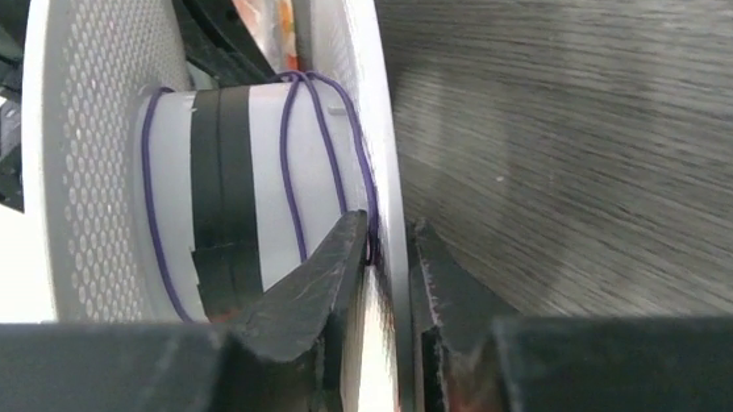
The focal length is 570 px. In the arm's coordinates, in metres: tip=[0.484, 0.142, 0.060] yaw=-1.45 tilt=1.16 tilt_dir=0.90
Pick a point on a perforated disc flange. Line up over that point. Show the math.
Perforated disc flange: at (103, 48)
Going straight down, the gripper lands at: (385, 230)
Offset right in the image ≈ -0.057 m
Offset up in the image ≈ 0.048 m
Image right, in the arm's axes = (cos(yaw), sin(yaw)) = (cos(-1.45), sin(-1.45)) = (0.121, -0.993)
Image up, in the arm's axes = (-sin(yaw), cos(yaw)) = (0.993, 0.121)
Move = offset right · image right + offset up · image up = -0.057 · (0.121, -0.993) + 0.048 · (0.993, 0.121) = (0.041, 0.062) m
New position = tip + move = (0.484, 0.142) + (0.041, 0.062) = (0.525, 0.204) m
Length of the move = √(0.041² + 0.062²) = 0.074 m
Lined up already (within 0.02 m)? 0.074 ≥ 0.02, so no
